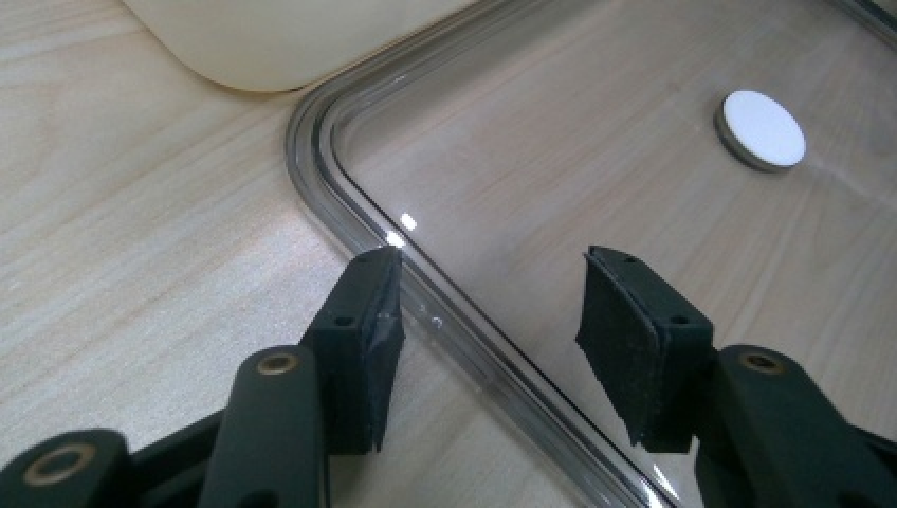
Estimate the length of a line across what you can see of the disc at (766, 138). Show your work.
Actual size ≈ 3.6 cm
Edge pixels: (725, 97), (794, 166)
Size in pixels = √((794 − 725)² + (166 − 97)²) = 98 px
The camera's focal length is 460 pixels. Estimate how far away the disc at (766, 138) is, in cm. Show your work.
Depth = focal length × actual size ÷ size in pixels = 460 × 3.6 ÷ 98 = 16.9 cm
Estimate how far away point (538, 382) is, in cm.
11.5
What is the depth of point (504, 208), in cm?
13.5
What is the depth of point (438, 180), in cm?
13.2
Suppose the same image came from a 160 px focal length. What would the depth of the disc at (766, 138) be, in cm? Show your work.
Depth = focal length × actual size ÷ size in pixels = 160 × 3.6 ÷ 98 = 5.9 cm
